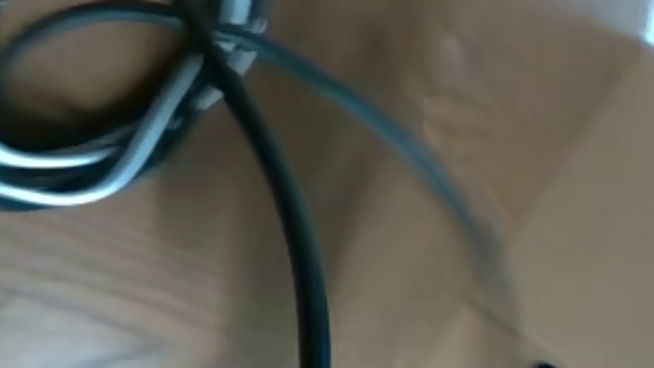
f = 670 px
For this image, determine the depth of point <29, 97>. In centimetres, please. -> It's roughly 19.4 cm from the lens.
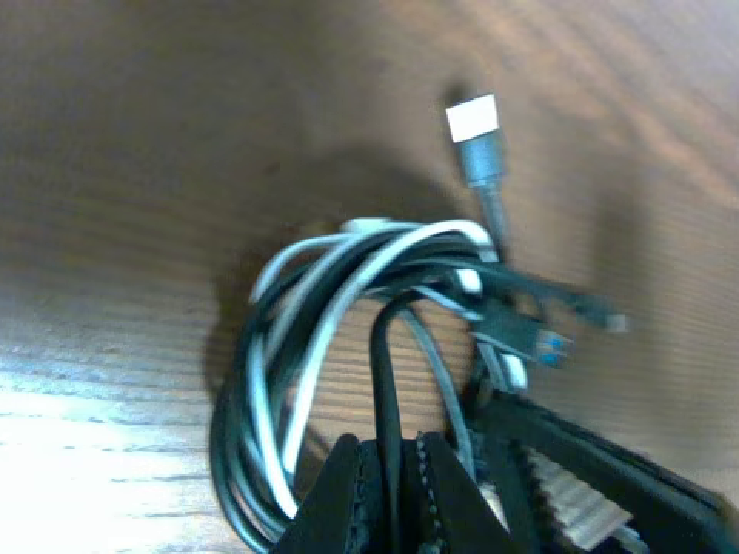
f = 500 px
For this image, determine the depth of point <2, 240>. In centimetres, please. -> It's roughly 12.0 cm from the lens.
